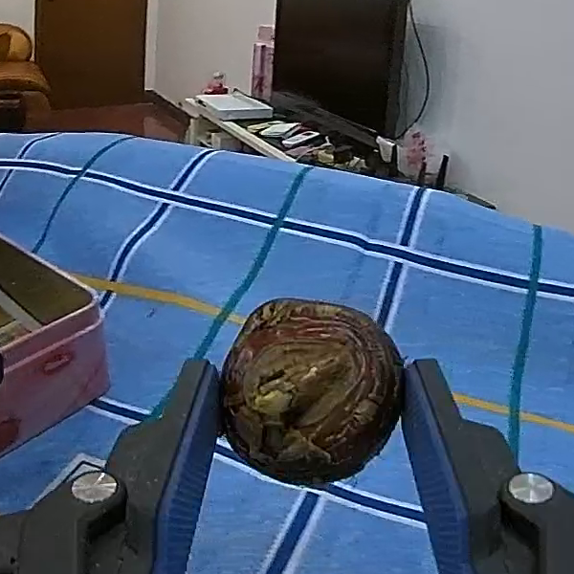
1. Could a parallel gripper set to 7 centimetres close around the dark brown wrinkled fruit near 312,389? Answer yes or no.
Yes.
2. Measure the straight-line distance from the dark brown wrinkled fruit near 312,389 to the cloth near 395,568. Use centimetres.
Straight line: 11.7 centimetres.
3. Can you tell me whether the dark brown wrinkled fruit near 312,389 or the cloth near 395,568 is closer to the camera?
Should be the dark brown wrinkled fruit.
